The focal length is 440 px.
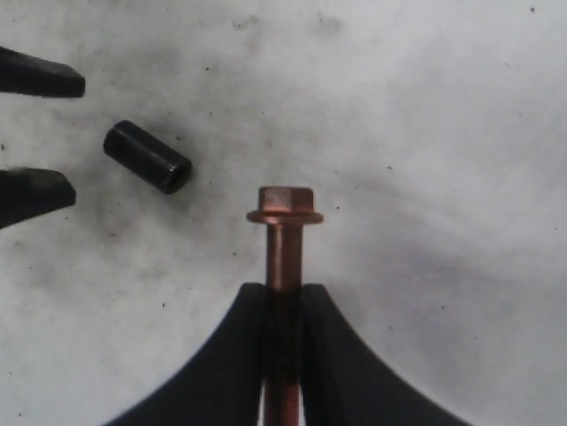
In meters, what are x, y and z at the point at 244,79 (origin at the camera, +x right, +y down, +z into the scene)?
(-0.017, -0.057, 0.185)

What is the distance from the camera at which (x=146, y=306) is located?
21.2 cm

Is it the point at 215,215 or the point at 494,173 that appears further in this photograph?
the point at 215,215

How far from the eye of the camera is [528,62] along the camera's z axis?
15.6 cm

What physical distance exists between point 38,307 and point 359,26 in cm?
20.5

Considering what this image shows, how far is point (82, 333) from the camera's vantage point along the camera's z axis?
0.733 feet

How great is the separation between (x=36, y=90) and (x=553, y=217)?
186mm

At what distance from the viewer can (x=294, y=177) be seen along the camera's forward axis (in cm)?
18.5

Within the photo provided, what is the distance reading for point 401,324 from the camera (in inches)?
7.09

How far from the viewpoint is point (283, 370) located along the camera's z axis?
108 millimetres

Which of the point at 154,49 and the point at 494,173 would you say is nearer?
the point at 494,173

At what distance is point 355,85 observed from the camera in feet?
0.57

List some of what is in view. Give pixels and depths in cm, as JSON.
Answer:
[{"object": "copper-coloured bolt", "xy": [284, 224], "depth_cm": 10.7}]

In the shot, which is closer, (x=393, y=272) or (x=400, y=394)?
(x=400, y=394)

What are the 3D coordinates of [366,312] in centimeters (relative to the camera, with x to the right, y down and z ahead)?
(3.4, 4.1, 18.3)

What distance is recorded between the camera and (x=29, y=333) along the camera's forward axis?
0.763ft

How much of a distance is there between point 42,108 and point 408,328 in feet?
0.65
